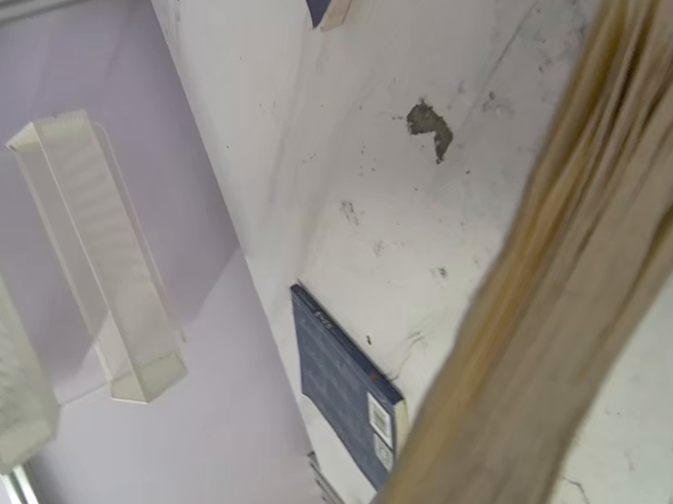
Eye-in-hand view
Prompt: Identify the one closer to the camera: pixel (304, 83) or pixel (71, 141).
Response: pixel (304, 83)

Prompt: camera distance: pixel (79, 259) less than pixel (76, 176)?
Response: no

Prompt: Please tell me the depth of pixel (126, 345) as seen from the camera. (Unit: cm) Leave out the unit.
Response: 59.5

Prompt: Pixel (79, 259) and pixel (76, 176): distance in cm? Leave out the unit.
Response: 13.9

